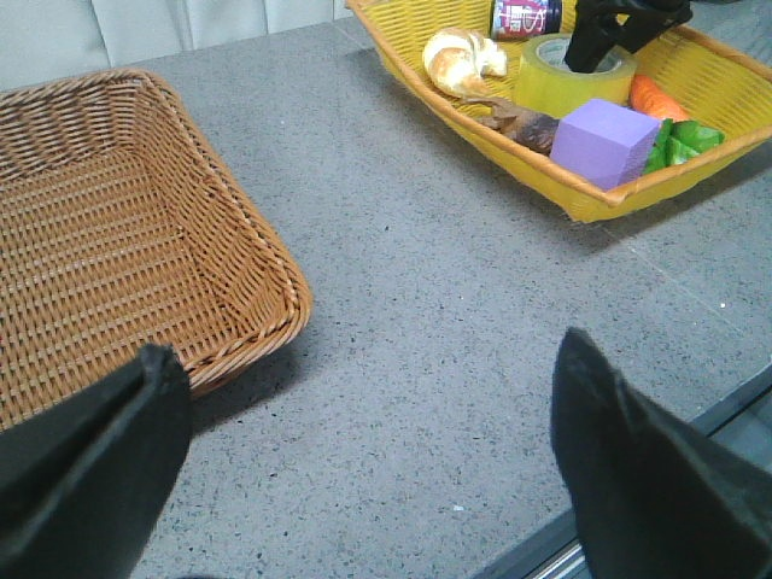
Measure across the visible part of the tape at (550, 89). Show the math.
True size ≈ 10.4 cm
Opposite edges: (520, 64), (627, 92)
Size in pixels = sqrt((627 - 520)^2 + (92 - 64)^2) = 111 px
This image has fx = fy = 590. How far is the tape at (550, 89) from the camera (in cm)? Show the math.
Depth = focal length * true size / size in pixels = 590 * 10.4 / 111 = 55.3 cm
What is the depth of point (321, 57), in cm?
69.8
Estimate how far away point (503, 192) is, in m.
0.515
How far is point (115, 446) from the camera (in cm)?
7.8
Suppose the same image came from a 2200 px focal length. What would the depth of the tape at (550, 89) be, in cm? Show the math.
Depth = focal length * true size / size in pixels = 2200 * 10.4 / 111 = 206.1 cm
